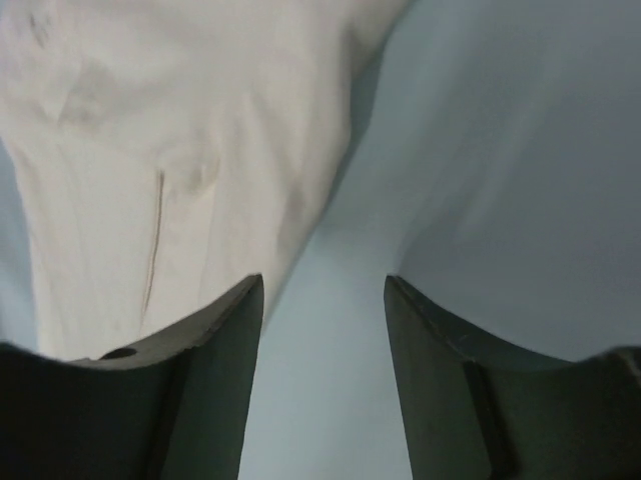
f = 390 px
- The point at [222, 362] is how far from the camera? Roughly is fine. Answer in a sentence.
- Seen from the camera, the point at [222, 362] lies at a depth of 4 inches.
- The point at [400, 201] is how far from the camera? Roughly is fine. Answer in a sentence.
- Seen from the camera, the point at [400, 201] lies at a depth of 6 inches.
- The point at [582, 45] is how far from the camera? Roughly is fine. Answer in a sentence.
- Seen from the camera, the point at [582, 45] lies at a depth of 4 inches.
